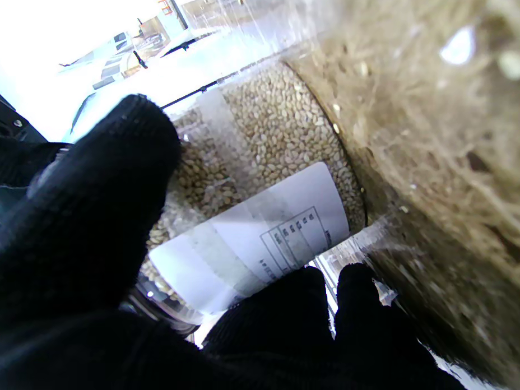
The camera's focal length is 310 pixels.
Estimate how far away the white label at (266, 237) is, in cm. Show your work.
Real span ≈ 6.1 cm
Edges: (172, 287), (341, 198)
Span in pixels = sqrt((341 - 172)^2 + (287 - 198)^2) = 191 px
Depth = focal length * real span / span in pixels = 310 * 6.1 / 191 = 9.9 cm
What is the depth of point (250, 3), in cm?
12.3
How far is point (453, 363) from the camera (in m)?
0.107
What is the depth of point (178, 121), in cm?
9.4
